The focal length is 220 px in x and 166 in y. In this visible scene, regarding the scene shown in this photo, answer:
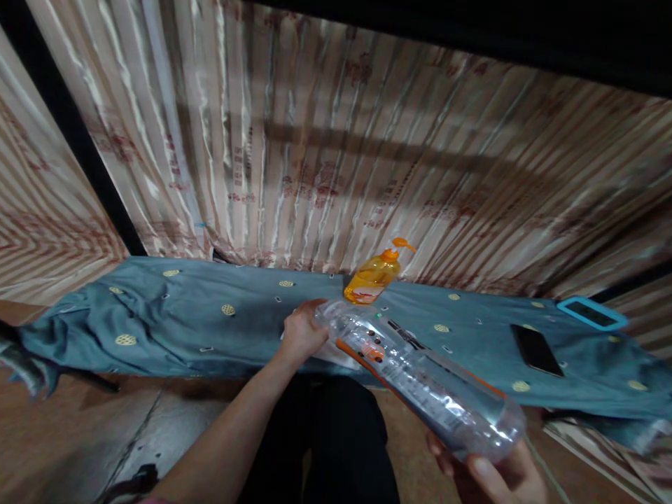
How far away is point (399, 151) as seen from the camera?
78.7 cm

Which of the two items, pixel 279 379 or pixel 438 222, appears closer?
pixel 279 379

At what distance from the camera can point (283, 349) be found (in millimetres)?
316

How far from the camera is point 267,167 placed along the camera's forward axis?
808mm

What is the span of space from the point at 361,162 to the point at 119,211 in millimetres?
740

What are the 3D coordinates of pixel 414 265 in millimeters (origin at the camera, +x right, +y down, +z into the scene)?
(357, 85, 1077)

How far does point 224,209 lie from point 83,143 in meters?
0.503

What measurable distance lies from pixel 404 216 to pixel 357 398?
0.824 metres

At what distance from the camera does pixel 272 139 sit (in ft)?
2.459

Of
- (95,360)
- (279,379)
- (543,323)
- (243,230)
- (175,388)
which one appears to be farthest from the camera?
(243,230)

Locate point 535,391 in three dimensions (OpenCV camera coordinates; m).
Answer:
(0.438, 0.412, 0.531)

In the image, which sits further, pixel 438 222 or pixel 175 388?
pixel 438 222

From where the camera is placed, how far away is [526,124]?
2.510ft

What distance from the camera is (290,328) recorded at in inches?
13.18

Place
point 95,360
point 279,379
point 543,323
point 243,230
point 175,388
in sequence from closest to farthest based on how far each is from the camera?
1. point 279,379
2. point 95,360
3. point 175,388
4. point 543,323
5. point 243,230

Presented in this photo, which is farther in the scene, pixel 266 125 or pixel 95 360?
pixel 266 125

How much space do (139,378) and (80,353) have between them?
1.547 ft

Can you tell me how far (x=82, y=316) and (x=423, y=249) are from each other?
3.637ft

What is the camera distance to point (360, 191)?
0.878 m

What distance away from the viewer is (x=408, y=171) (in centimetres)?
82.7

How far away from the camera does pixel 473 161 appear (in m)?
0.831

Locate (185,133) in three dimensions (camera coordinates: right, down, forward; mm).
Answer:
(-489, -510, 701)

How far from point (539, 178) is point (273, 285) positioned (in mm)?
1139
